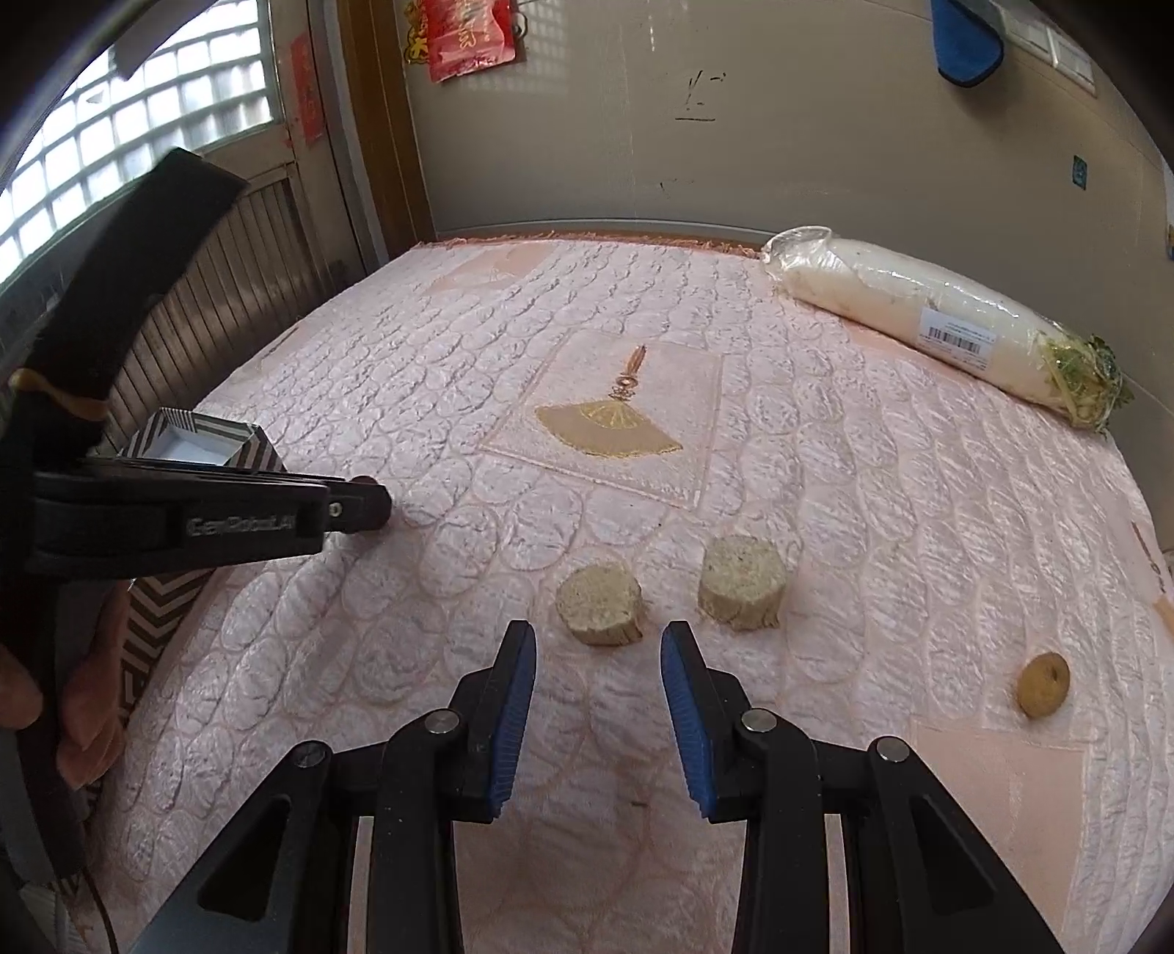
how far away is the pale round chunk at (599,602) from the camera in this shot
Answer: 137 mm
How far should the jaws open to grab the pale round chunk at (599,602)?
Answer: 26 mm
